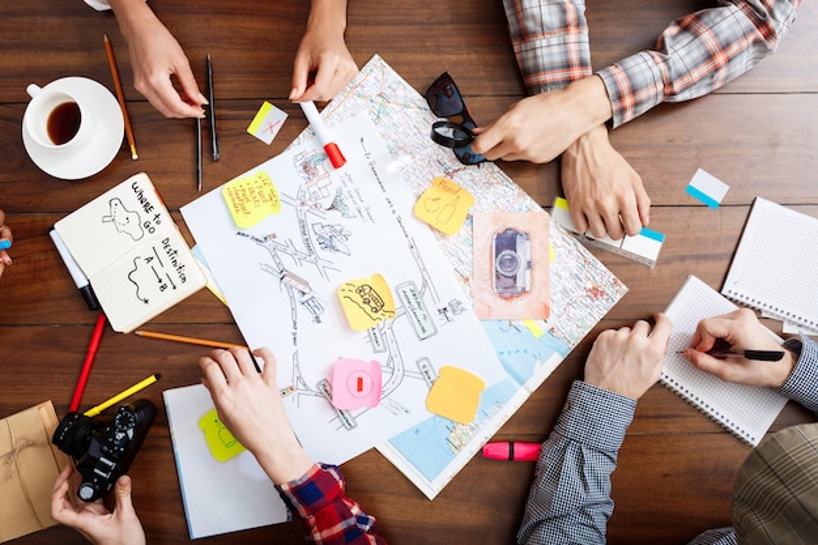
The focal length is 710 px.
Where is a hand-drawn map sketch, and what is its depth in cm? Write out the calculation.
Position in the image: (438, 311)
Opposite edges: (305, 131), (512, 413)
Size in pixels = sqrt((512 - 305)^2 + (413 - 131)^2) = 350 px
Physical size ≈ 47.6 cm
Depth = focal length * physical size / size in pixels = 710 * 47.6 / 350 = 96.6 cm
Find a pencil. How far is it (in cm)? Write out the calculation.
Position in the image: (120, 97)
Opposite edges: (105, 34), (135, 160)
Size in pixels = sqrt((135 - 105)^2 + (160 - 34)^2) = 130 px
Physical size ≈ 18.1 cm
Depth = focal length * physical size / size in pixels = 710 * 18.1 / 130 = 98.9 cm
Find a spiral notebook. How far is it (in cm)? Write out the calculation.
Position in the image: (706, 386)
Opposite edges: (674, 297), (755, 445)
Size in pixels = sqrt((755 - 674)^2 + (445 - 297)^2) = 169 px
Physical size ≈ 22.5 cm
Depth = focal length * physical size / size in pixels = 710 * 22.5 / 169 = 94.5 cm
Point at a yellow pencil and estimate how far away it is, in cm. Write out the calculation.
Position in the image: (188, 340)
Opposite edges: (135, 332), (248, 349)
Size in pixels = sqrt((248 - 135)^2 + (349 - 332)^2) = 114 px
Physical size ≈ 15.6 cm
Depth = focal length * physical size / size in pixels = 710 * 15.6 / 114 = 97.2 cm
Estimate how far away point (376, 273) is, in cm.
96.2
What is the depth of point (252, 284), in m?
0.967
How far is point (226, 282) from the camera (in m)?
0.969
